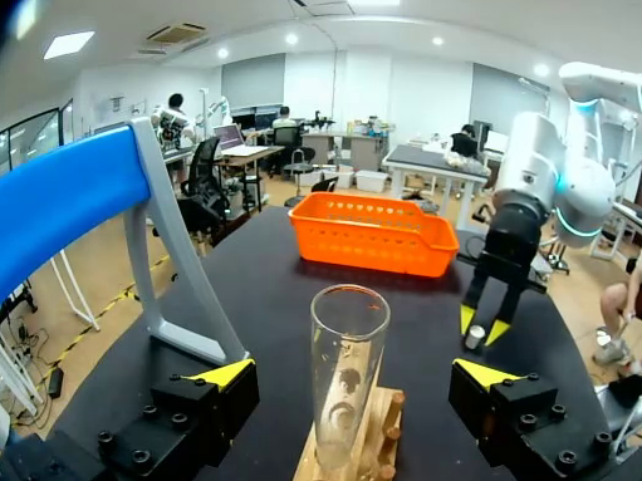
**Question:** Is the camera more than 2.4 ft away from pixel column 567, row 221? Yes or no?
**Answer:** no

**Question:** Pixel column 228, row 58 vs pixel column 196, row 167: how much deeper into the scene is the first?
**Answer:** 10.2 ft.

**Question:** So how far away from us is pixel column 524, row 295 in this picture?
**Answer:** 1.2 ft from the camera.

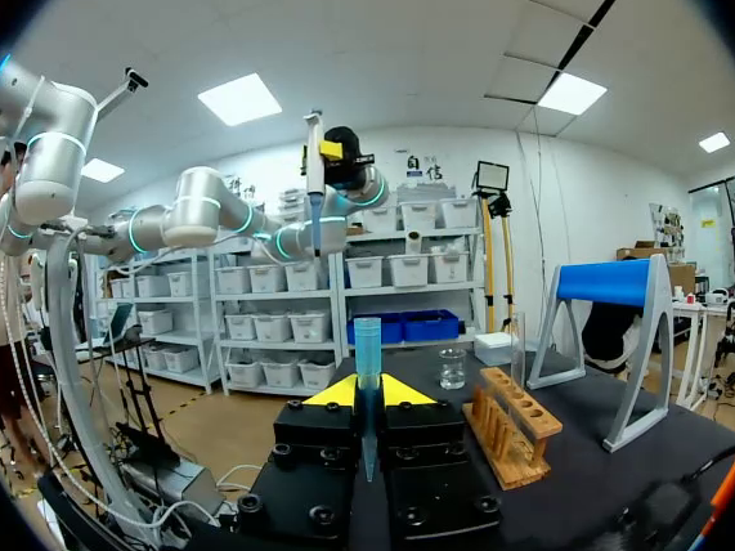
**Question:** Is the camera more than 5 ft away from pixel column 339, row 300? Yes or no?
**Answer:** yes

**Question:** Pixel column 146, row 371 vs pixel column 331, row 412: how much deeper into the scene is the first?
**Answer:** 7.3 ft.

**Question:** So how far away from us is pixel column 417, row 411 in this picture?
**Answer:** 0.3 ft from the camera.

